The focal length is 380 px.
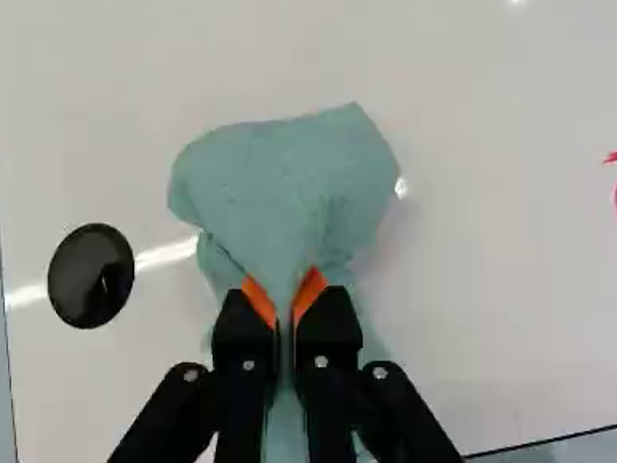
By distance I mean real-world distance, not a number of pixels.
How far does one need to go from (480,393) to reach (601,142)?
7.04 inches

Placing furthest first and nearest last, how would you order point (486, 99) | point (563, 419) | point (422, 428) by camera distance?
point (486, 99)
point (563, 419)
point (422, 428)

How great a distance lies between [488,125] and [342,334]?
0.680 ft

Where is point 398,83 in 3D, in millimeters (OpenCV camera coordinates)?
(68, -113, 290)

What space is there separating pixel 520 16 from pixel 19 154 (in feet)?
1.499

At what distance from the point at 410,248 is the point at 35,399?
0.335m

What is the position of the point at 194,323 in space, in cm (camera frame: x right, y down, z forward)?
(-9.0, 7.1, 29.8)

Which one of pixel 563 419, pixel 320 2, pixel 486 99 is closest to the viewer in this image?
pixel 563 419

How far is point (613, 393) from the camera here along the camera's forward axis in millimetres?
237

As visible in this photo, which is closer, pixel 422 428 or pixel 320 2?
pixel 422 428

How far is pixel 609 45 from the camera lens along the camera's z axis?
0.263 meters

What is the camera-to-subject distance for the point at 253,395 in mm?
119

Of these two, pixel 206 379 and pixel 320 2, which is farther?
pixel 320 2

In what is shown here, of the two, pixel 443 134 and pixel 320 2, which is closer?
pixel 443 134

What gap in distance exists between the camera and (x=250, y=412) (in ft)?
0.372

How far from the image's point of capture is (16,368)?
12.86 inches

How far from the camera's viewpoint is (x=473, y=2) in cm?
28.5

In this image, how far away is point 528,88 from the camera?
0.270 metres

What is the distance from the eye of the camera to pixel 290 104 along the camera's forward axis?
12.03 inches

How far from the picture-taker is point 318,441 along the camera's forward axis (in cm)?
10.6

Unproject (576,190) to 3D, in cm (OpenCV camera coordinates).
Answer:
(17.1, -2.7, 25.6)

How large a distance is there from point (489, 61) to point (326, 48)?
0.122m

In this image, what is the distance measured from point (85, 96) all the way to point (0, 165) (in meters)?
0.116
